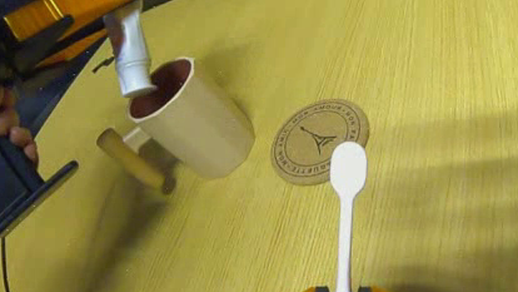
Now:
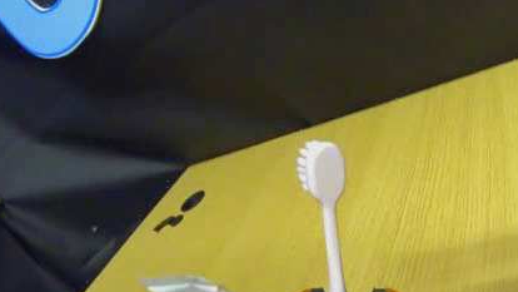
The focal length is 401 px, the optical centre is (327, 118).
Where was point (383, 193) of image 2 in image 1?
[246, 24]
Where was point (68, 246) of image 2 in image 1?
[22, 108]
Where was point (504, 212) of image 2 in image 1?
[306, 28]
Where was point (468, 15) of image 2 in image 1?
out of view
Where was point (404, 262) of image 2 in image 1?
[247, 59]
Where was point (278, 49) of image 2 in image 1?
out of view
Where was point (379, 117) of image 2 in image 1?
out of view
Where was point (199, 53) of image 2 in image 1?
out of view
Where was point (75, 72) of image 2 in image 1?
out of view
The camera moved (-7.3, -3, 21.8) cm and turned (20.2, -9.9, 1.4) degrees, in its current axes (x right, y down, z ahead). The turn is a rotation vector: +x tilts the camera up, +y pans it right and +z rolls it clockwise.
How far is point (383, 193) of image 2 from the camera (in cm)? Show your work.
Match in image 1: (246, 24)
Lens distortion: too large to triangulate
Depth ≈ 38.1 cm
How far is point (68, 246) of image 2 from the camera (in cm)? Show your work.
Match in image 1: (22, 108)
Lens distortion: too large to triangulate
Depth ≈ 84.1 cm
